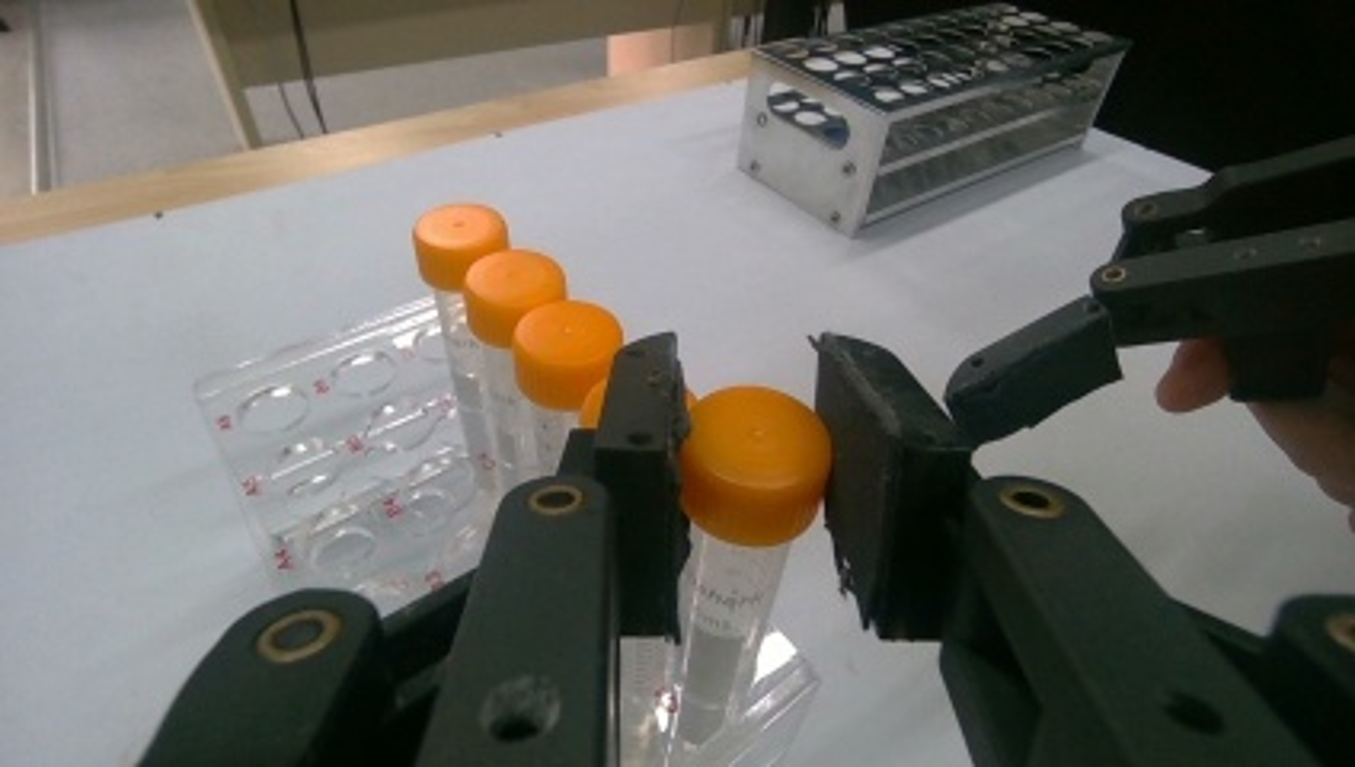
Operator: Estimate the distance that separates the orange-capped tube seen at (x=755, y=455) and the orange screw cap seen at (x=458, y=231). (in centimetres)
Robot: Approximately 9 centimetres.
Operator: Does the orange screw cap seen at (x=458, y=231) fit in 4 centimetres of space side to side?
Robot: Yes.
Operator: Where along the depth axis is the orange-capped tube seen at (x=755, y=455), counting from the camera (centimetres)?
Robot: Approximately 9 centimetres.
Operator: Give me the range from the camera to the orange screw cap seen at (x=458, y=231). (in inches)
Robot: Approximately 6 inches.
